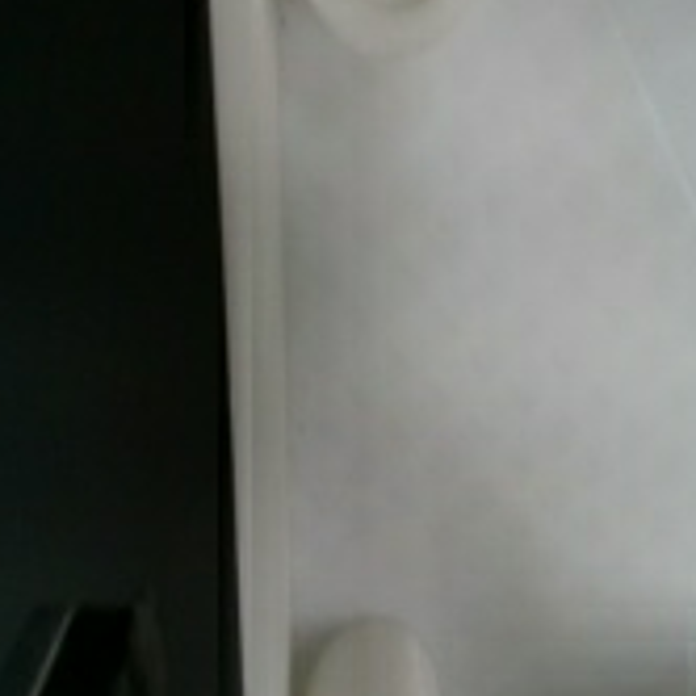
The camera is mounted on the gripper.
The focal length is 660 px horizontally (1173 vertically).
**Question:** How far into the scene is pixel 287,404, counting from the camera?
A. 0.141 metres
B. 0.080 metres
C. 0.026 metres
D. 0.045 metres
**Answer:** A.

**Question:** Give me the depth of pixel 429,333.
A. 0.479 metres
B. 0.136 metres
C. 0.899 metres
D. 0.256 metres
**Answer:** B.

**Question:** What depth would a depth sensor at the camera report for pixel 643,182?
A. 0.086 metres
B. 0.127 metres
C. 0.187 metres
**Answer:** B.

